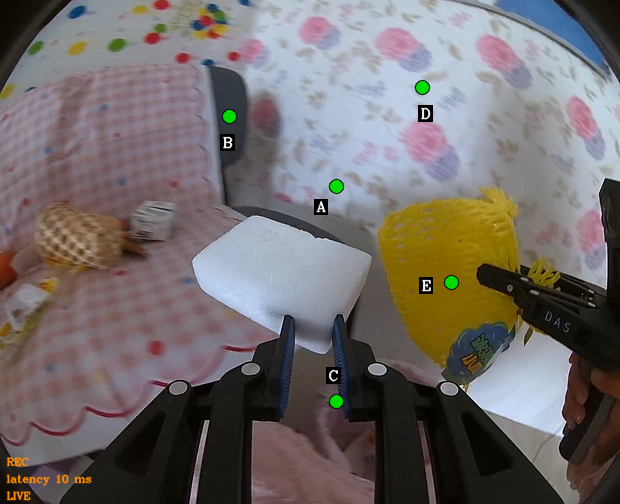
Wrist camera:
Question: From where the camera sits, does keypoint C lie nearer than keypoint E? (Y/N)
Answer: N

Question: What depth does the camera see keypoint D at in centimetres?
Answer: approx. 39.3 centimeters

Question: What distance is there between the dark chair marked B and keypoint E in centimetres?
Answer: approx. 52.4 centimeters

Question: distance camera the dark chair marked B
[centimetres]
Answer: approx. 43.6 centimeters

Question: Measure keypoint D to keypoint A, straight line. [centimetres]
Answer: approx. 35.4 centimeters

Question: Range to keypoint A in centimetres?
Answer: approx. 61.9 centimeters

